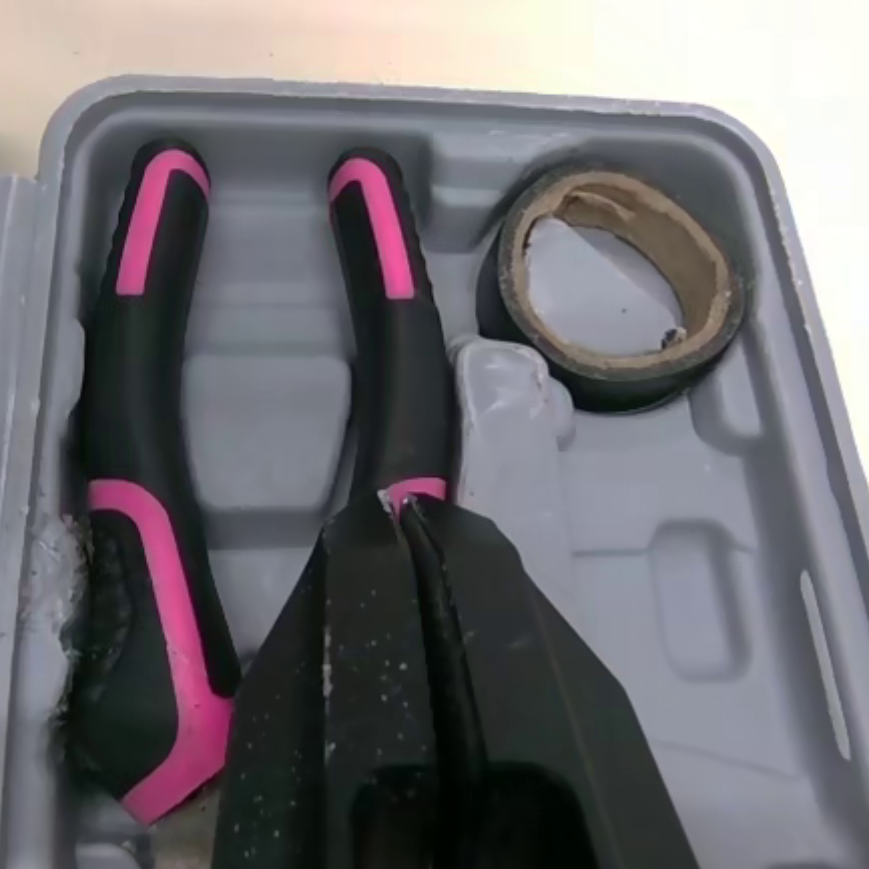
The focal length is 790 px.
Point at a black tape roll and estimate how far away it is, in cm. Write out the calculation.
Pixel: (621, 279)
Edges: (510, 213), (707, 368)
Size in pixels = √((707 - 510)² + (368 - 213)²) = 251 px
Actual size ≈ 3.9 cm
Distance from the camera = focal length × actual size / size in pixels = 790 × 3.9 / 251 = 12.3 cm
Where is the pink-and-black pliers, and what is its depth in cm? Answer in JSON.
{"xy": [147, 374], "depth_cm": 10.9}
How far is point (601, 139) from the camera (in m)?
0.129
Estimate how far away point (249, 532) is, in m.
0.116
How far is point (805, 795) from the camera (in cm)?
10.9
